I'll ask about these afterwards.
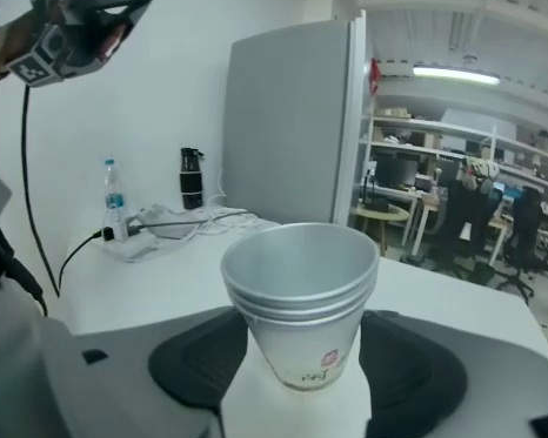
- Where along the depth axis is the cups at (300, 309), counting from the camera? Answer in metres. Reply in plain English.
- Around 0.06 m.
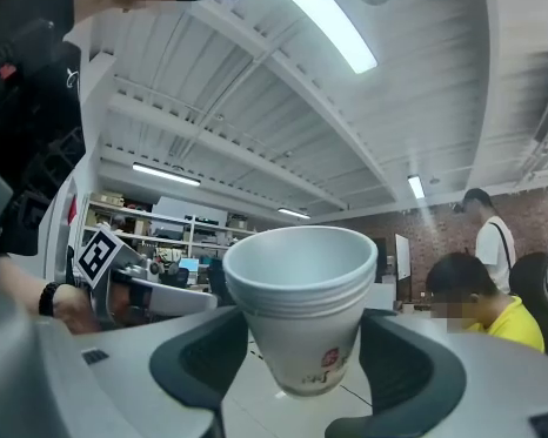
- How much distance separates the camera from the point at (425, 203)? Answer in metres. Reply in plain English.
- That's 3.28 m.
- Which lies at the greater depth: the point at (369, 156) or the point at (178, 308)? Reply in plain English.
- The point at (369, 156) is further away.
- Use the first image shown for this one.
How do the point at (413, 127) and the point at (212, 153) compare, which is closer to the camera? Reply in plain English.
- It looks like the point at (212, 153) is nearer.
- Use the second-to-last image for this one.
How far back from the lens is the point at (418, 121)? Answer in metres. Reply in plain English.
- Estimated at 1.94 m.
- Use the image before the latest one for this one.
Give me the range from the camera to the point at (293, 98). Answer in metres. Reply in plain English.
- Looks like 0.54 m.
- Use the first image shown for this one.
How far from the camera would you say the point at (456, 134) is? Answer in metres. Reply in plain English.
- It's 1.77 m away.
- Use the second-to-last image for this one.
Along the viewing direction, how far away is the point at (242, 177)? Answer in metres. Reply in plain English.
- It's about 0.75 m away.
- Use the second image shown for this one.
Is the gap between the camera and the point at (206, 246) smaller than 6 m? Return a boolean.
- True
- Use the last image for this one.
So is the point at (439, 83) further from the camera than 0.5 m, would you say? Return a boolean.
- True
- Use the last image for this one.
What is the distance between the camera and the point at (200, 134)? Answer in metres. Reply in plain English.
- It's roughly 2.28 m from the lens.
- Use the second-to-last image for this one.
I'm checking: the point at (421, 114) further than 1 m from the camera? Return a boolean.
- True
